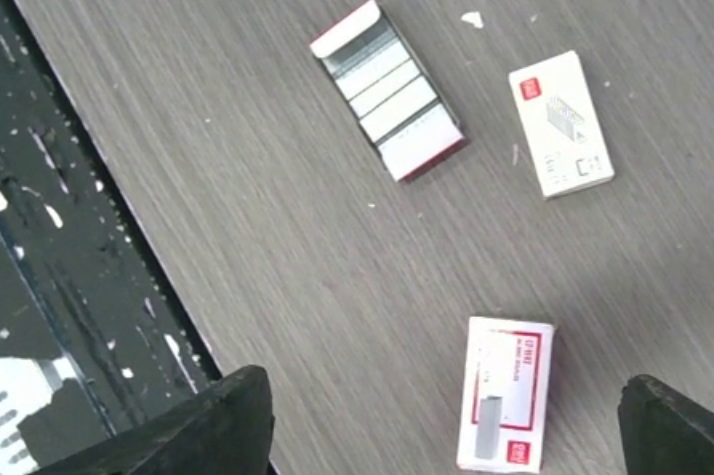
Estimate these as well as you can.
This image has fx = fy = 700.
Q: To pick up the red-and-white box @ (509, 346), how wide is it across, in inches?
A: 1.4 inches.
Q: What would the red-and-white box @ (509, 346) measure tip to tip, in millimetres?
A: 67 millimetres.
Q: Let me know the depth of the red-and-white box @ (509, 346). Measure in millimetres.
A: 300 millimetres.
